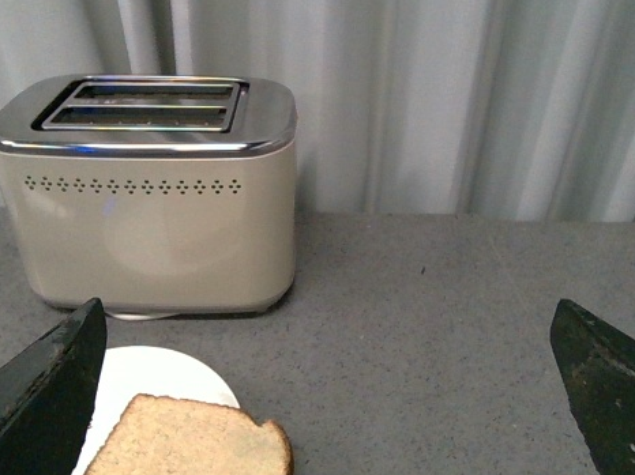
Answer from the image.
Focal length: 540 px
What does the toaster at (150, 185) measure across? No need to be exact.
9in
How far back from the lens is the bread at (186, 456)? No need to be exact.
14in
